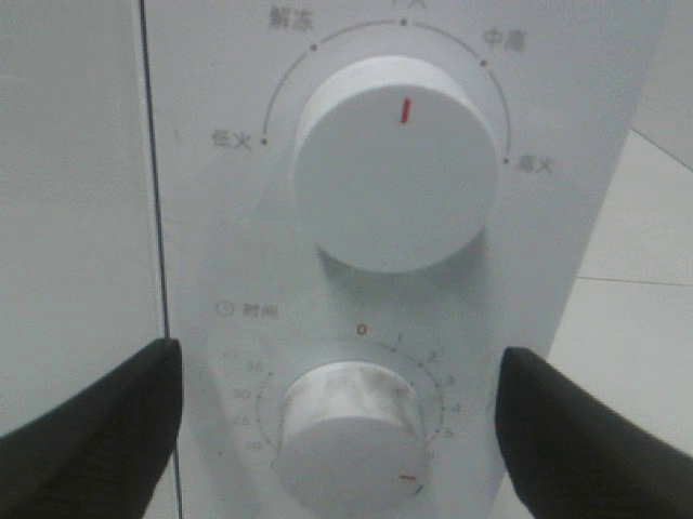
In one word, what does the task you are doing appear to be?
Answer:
Turning
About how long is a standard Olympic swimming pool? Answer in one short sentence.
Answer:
A standard Olympic swimming pool is 50 metres long.
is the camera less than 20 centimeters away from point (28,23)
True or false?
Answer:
True.
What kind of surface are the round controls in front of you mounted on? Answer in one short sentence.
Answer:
They are mounted on a flat, pale grey or white control panel.
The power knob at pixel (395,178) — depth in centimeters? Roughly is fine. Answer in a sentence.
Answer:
The depth is 9 centimeters.
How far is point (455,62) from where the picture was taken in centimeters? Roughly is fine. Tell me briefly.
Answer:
About 10 centimeters.
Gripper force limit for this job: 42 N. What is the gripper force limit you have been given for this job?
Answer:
42 N
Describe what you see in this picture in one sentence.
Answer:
Two dark gripper fingers are on either side of the lower of two round white dials on a pale appliance panel with Chinese labels.
